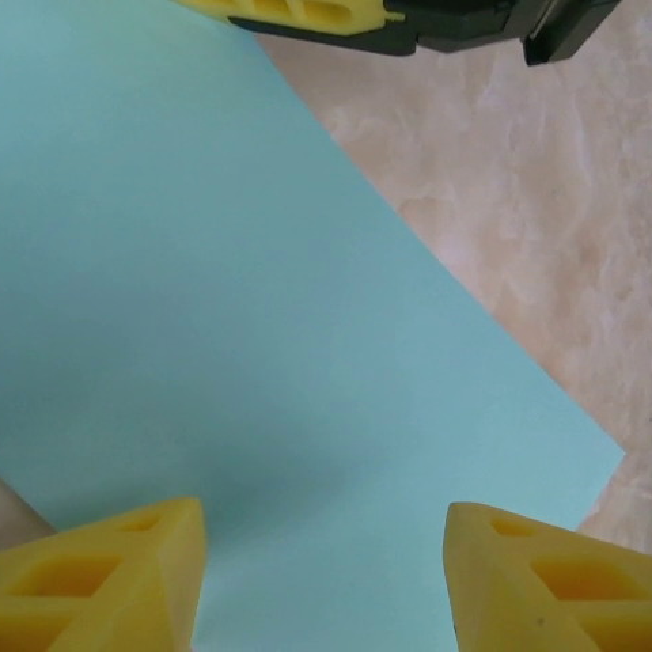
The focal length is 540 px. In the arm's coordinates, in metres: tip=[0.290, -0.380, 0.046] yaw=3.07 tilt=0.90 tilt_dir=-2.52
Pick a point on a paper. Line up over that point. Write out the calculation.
Paper: pixel (162, 298)
Where the gripper would land: (232, 496)
Offset right in the picture ≈ -0.018 m
Offset up in the picture ≈ 0.042 m
Picture right, in the arm's axes = (cos(yaw), sin(yaw)) = (cos(3.07), sin(3.07)) = (-0.997, 0.072)
Picture up, in the arm's axes = (-sin(yaw), cos(yaw)) = (-0.072, -0.997)
Move = offset right × picture right + offset up × picture up = -0.018 × (-0.997, 0.072) + 0.042 × (-0.072, -0.997) = (0.015, -0.043) m
Target = tip + move = (0.290, -0.380) + (0.015, -0.043) = (0.305, -0.423) m
Length of the move = √(0.015² + (-0.043)²) = 0.046 m
Lined up before moving (within 0.02 m)? 0.046 ≥ 0.02, so no
